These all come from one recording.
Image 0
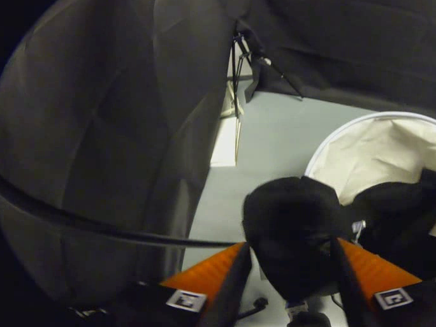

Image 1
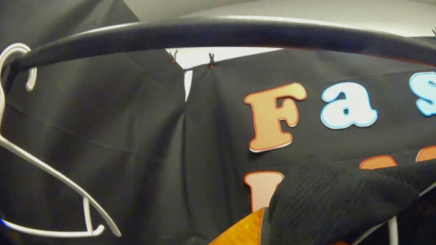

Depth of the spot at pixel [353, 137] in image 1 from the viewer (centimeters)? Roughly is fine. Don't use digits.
Sixty-two centimetres.
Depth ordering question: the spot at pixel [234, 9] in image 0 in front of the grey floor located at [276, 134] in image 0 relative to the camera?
Yes.
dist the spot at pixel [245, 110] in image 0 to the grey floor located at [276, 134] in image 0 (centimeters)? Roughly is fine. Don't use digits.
Twenty centimetres.
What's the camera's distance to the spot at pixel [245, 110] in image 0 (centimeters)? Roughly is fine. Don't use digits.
Ninety-two centimetres.
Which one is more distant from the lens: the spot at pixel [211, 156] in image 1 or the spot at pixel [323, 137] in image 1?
The spot at pixel [211, 156] in image 1.
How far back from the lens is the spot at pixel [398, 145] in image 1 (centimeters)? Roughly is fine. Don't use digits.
Fifty-one centimetres.
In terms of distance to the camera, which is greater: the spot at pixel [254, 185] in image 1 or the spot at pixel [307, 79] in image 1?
The spot at pixel [307, 79] in image 1.
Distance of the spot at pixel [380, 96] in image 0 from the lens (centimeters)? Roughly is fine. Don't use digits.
Sixty-nine centimetres.
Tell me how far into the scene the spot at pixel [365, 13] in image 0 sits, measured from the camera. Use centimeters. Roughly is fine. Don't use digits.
Thirty-five centimetres.
